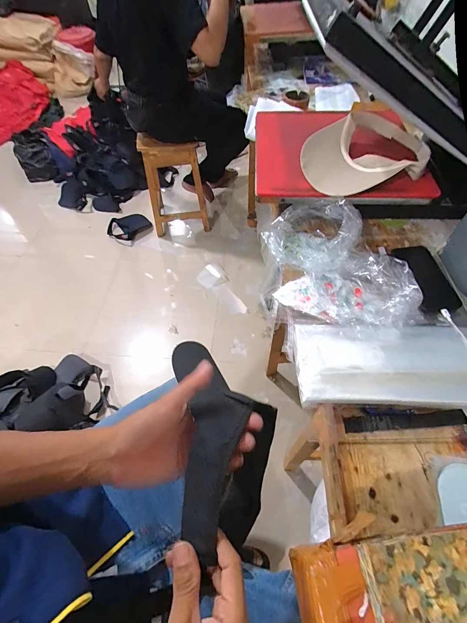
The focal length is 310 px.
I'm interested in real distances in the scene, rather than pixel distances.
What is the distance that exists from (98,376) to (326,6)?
1354 mm

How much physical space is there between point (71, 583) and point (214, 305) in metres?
1.354

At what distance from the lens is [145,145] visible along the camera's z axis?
1.529 meters

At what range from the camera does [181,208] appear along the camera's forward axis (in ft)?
6.923

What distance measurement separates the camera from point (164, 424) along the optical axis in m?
0.308

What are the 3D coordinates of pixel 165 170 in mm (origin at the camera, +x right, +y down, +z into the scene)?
(-475, -981, 2144)

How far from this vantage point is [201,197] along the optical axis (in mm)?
1960

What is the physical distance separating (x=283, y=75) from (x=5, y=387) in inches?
70.08

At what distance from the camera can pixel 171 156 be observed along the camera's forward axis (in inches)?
60.95

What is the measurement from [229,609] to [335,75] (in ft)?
5.806

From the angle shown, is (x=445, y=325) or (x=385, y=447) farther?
(x=445, y=325)

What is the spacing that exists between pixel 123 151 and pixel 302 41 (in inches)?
54.06

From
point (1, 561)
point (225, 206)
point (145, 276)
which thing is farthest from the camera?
point (225, 206)

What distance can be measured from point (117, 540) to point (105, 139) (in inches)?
99.91

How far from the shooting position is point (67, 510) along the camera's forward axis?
0.364 m

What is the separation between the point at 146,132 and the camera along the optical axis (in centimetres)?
156.7

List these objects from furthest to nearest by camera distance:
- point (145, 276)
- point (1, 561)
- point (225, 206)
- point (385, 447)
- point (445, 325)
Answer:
point (225, 206)
point (145, 276)
point (445, 325)
point (385, 447)
point (1, 561)

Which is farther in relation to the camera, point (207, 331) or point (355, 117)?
point (207, 331)

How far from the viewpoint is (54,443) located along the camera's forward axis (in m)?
0.307

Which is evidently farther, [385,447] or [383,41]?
[383,41]

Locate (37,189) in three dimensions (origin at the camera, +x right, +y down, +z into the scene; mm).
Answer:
(-1506, -936, 2354)

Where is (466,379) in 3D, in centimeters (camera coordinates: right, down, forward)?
(37.6, 10.9, 49.4)

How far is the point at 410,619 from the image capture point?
239mm
